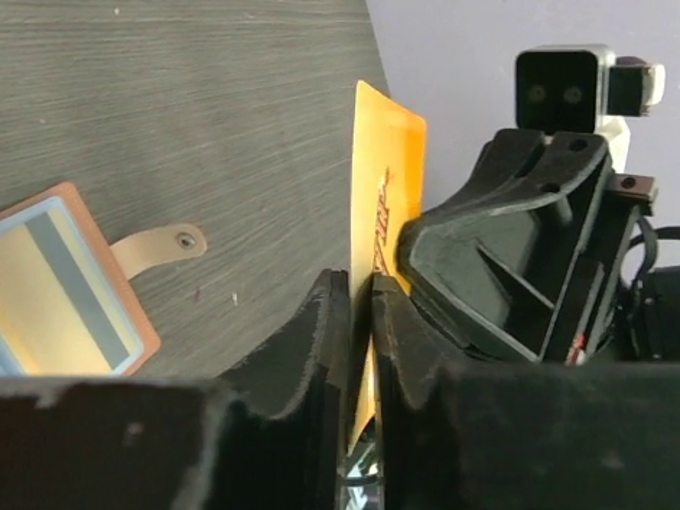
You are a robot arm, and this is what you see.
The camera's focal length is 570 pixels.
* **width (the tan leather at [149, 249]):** 20 millimetres
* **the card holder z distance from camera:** 255 millimetres
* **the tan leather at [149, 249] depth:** 318 millimetres
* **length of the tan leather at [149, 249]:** 49 millimetres
